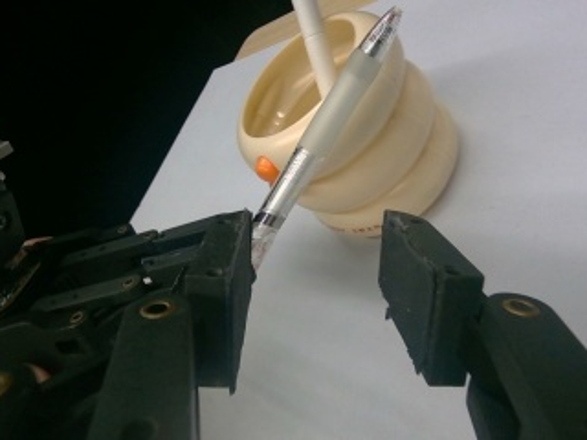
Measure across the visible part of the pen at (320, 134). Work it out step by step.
Real size ≈ 1.1 cm
Endpoints: (307, 127), (332, 142)
Apparent size = sqrt((332 - 307)^2 + (142 - 127)^2) = 29 px
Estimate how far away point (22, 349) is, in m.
0.147
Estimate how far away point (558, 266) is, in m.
0.171
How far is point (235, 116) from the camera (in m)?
0.479
